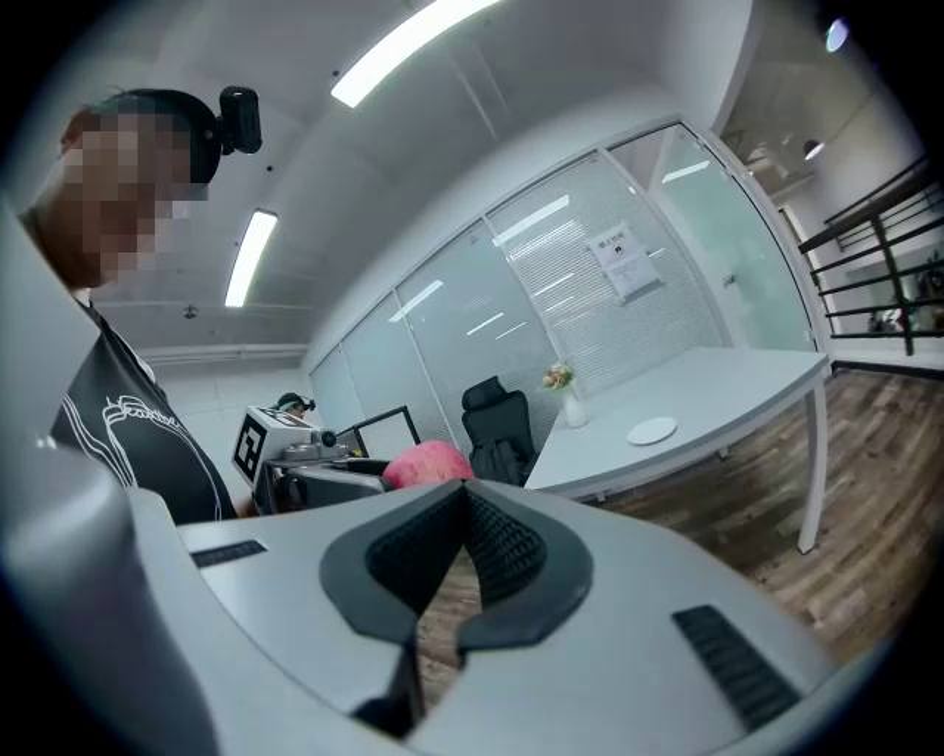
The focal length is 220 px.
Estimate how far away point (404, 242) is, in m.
2.041
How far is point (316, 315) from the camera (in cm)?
290.3
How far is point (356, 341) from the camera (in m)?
2.488
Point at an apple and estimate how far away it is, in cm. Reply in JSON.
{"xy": [429, 465], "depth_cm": 15.3}
